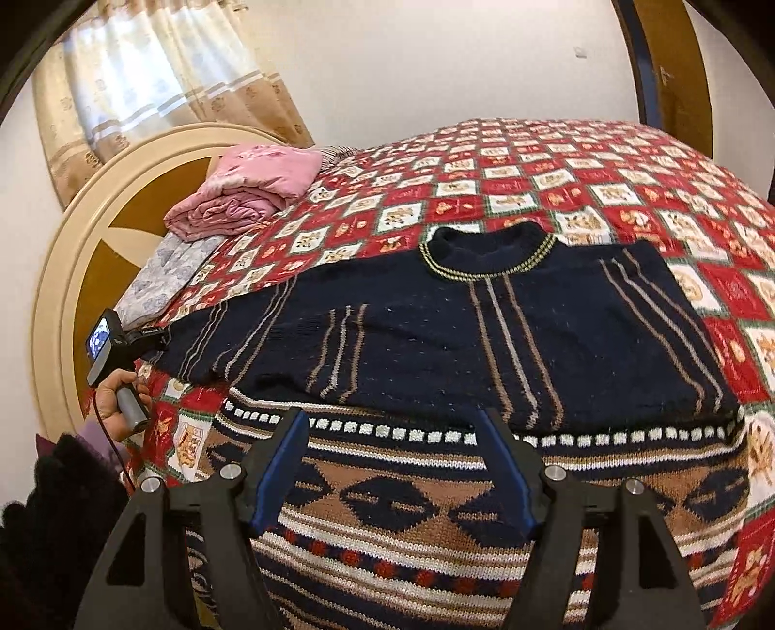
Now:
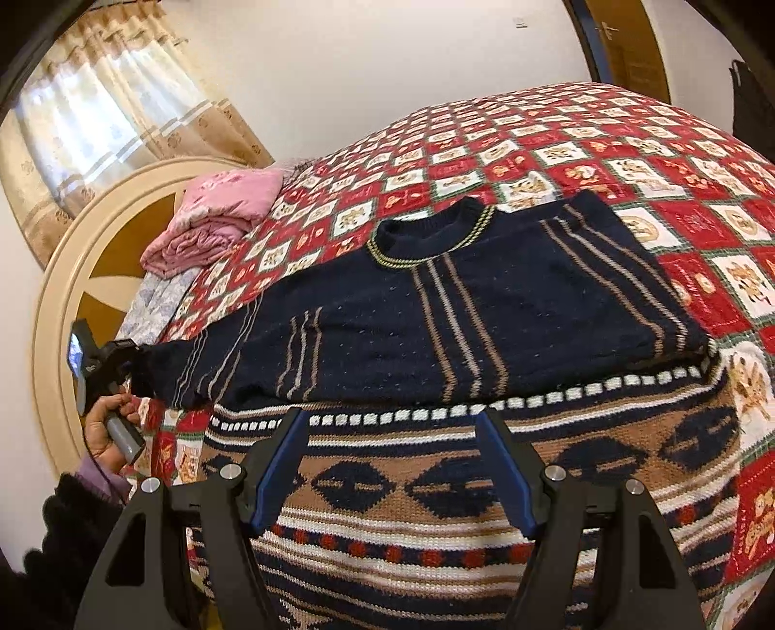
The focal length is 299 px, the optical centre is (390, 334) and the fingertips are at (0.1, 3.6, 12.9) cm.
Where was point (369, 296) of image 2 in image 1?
[421, 303]
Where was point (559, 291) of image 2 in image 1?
[614, 336]
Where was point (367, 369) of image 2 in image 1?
[417, 381]
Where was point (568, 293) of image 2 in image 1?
[623, 339]
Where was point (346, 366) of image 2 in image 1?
[392, 373]
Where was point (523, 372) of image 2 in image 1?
[578, 411]
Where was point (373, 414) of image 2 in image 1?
[420, 431]
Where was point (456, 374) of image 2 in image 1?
[513, 402]
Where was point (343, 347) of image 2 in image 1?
[389, 352]
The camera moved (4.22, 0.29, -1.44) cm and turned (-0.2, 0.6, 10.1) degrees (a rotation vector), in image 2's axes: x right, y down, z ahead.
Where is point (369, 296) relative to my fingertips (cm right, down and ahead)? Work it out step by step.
Same point in image 1: (421, 303)
Lens distortion: small
Without the rotation = (421, 303) rotated by (0.2, -0.6, -10.1) degrees = (412, 297)
Disparity in x = 412 - 369 = 43 px
Pixels from centre = 412 - 390 = 22 px
Depth = (focal length * move right - pixels from centre * move ahead) / disparity = (299 * 4.22 - 22 * (-1.44)) / 43 = (1261.78 - (-31.68)) / 43 = 1293.46 / 43 = 30.1 cm
Right of the camera = (x - centre x) * depth / focal length = (369 - 390) * 30.1 / 299 = -2.1 cm
Down from the camera = (y - centre y) * depth / focal length = (296 - 334) * 30.1 / 299 = -3.8 cm
From the fingertips = (right, down, depth) - fingertips = (-2.1, -3.8, 30.1) - (0.1, 3.6, 12.9) = (-2.2, -7.4, 17.2) cm
Between the fingers? no
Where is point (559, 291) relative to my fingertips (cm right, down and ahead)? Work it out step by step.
Same point in image 1: (614, 336)
Lens distortion: too large to triangulate
Depth by eye: about 20.1 cm
Right of the camera: about 13.0 cm
Down from the camera: about -3.3 cm
From the fingertips = (right, down, depth) - fingertips = (13.0, -3.3, 20.1) - (0.1, 3.6, 12.9) = (12.9, -6.9, 7.2) cm
Between the fingers? no
